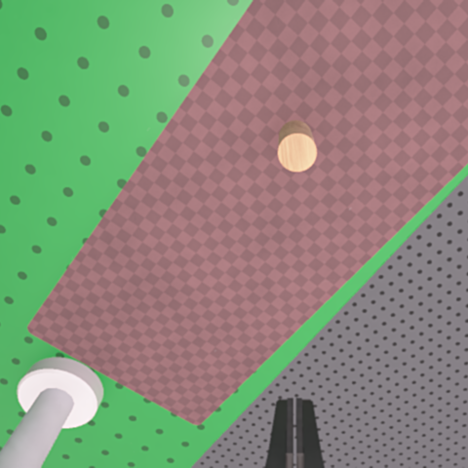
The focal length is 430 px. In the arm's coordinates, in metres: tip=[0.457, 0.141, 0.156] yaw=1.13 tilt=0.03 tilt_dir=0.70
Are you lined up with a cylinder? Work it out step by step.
Cylinder: at (296, 146)
Spot straight below the gripper: (286, 155)
Error right in the picture: about 0.008 m
Error up in the picture: about 0.007 m
Picture right, in the arm's axes = (cos(yaw), sin(yaw)) = (cos(1.13), sin(1.13)) = (0.427, 0.904)
Picture up, in the arm's axes = (-sin(yaw), cos(yaw)) = (-0.904, 0.427)
Move = error right * picture right + error up * picture up = 0.008 * (0.427, 0.904) + 0.007 * (-0.904, 0.427) = (-0.003, 0.010) m
New position = tip + move = (0.457, 0.141) + (-0.003, 0.010) = (0.454, 0.151) m
Distance to move = sqrt((-0.003)^2 + 0.010^2) = 0.010 m
Lined up (within 0.02 m)? 0.010 < 0.02, so yes
